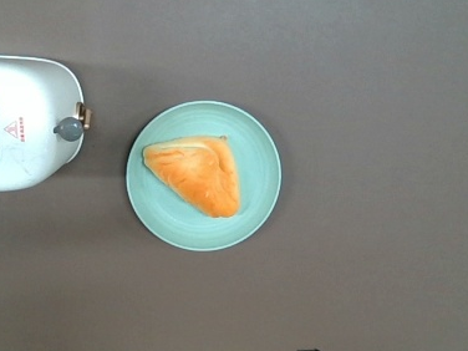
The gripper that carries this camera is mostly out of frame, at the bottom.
How much should the hand move up or down, in its own frame, to line up with the orange bread slice at (x=197, y=166)? Use a full sentence.
=> In the gripper's frame, the orange bread slice at (x=197, y=166) sits relative to its pointing line, up or down, at 0.7 inches up.
How far left or right of the fingertips is the orange bread slice at (x=197, y=166)? Use a full sentence.
=> The horizontal offset in the image from the tool tip to the orange bread slice at (x=197, y=166) is 0.7 inches right.
Along the gripper's pointing direction, would the orange bread slice at (x=197, y=166) lie beyond a 40 inches advance?
=> no
